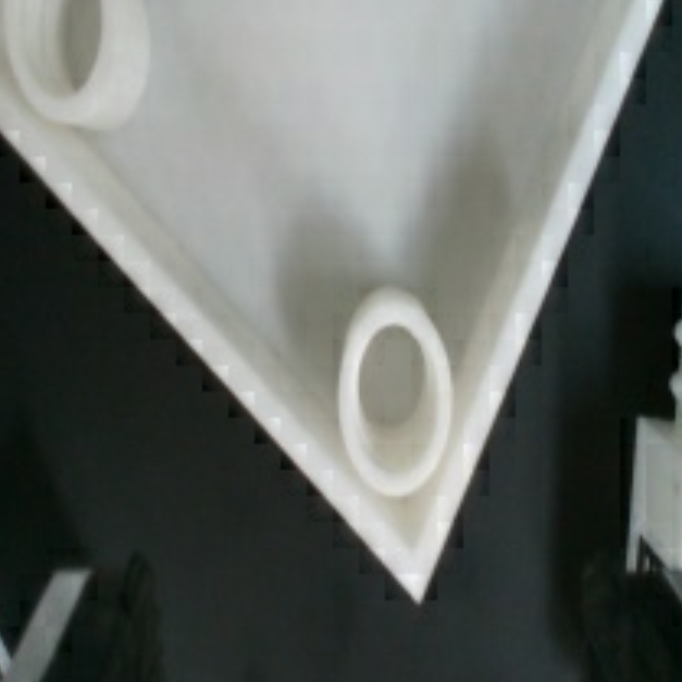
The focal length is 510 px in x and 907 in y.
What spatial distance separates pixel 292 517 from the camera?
18.4 cm

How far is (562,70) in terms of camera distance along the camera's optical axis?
0.533 feet

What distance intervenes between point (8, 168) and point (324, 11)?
0.112 meters

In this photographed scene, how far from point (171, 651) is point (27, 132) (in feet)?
0.360

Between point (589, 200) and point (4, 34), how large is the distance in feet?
0.591

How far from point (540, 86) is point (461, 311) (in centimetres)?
4.6

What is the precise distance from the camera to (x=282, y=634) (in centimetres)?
18.8

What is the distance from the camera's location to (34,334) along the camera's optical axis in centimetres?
18.0

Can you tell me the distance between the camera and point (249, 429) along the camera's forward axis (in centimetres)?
18.1

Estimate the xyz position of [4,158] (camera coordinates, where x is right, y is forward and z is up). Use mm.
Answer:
(-115, 175, 35)

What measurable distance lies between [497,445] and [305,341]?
0.069m

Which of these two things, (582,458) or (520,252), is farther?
(582,458)

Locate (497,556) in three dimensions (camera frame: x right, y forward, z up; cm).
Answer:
(5.5, 18.2, -4.3)

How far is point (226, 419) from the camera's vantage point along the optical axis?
0.592ft

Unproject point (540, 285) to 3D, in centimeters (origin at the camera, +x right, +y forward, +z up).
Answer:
(5.6, 14.5, 0.9)

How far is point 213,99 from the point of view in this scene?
16.9 centimetres

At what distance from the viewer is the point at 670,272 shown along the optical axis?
0.561 feet

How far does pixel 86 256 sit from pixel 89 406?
3.0 cm

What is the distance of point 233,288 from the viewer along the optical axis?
0.174 metres
